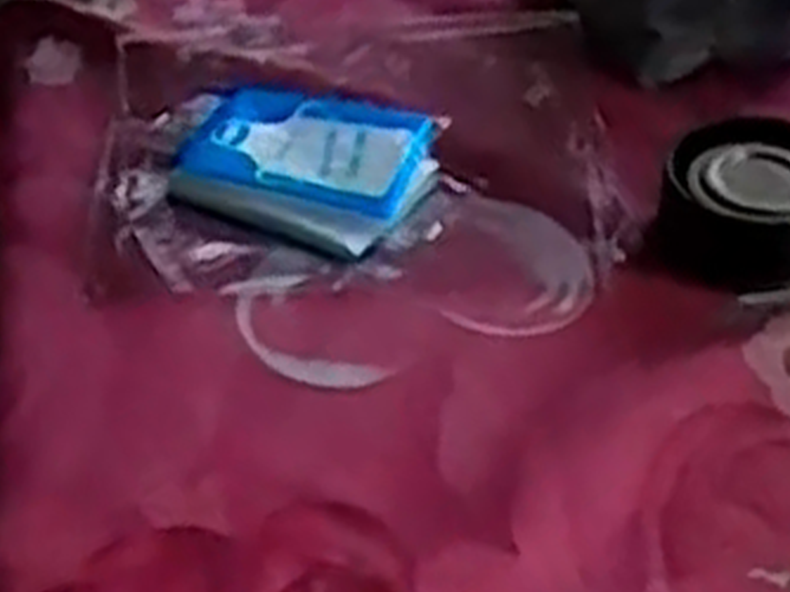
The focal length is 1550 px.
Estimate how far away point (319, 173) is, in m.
0.60
